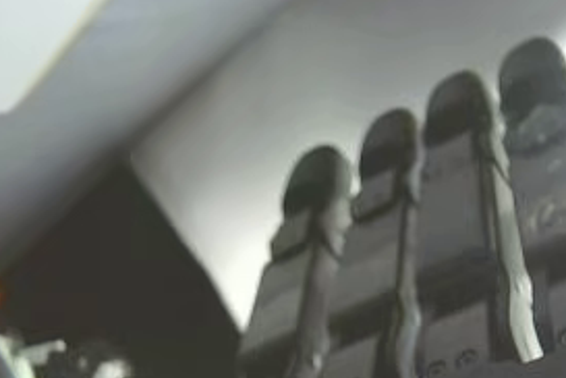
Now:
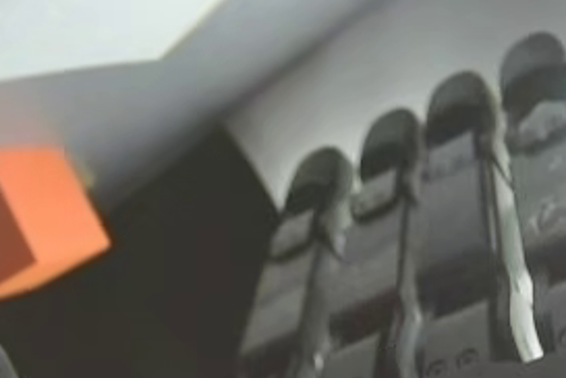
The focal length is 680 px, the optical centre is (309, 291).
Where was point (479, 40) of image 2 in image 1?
[358, 68]
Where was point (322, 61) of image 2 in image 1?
[213, 93]
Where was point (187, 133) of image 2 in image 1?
[88, 171]
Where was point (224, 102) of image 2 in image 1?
[117, 139]
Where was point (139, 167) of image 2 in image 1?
[44, 206]
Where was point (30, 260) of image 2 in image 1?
out of view
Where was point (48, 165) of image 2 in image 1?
out of view
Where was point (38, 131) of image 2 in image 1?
out of view
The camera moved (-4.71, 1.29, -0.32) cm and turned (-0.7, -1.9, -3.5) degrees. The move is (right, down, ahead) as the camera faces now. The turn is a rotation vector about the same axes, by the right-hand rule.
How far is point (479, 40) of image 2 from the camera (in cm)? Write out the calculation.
In image 1: (358, 68)
Lens distortion: small
Without the rotation = (358, 68) rotated by (0.7, 1.9, 3.5) degrees = (395, 62)
Disparity in x = 395 - 479 = -84 px
Pixels from centre = 395 - 309 = 86 px
Depth = (focal length * move right - pixels from centre * move ahead) / disparity = (680 * (-4.71) - 86 * (-0.32)) / (-84) = (-3202.8 - (-27.52)) / (-84) = -3175.28 / (-84) = 37.8 cm
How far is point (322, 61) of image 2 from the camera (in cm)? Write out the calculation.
In image 1: (213, 93)
Lens distortion: small
Without the rotation = (213, 93) rotated by (0.7, 1.9, 3.5) degrees = (248, 80)
Disparity in x = 248 - 322 = -74 px
Pixels from centre = 248 - 309 = -61 px
Depth = (focal length * move right - pixels from centre * move ahead) / disparity = (680 * (-4.71) - (-61) * (-0.32)) / (-74) = (-3202.8 - 19.52) / (-74) = -3222.32 / (-74) = 43.5 cm
